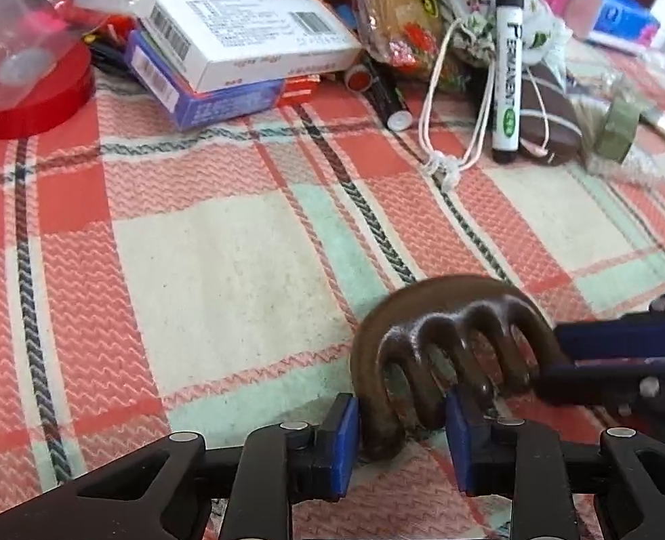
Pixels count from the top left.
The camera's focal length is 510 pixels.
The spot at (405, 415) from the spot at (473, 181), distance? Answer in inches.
6.5
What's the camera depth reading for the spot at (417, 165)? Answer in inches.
10.3
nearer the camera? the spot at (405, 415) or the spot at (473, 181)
spot at (405, 415)
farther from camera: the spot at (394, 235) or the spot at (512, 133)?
spot at (512, 133)
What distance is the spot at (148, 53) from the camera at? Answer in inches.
8.4
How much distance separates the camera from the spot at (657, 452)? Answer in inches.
3.0
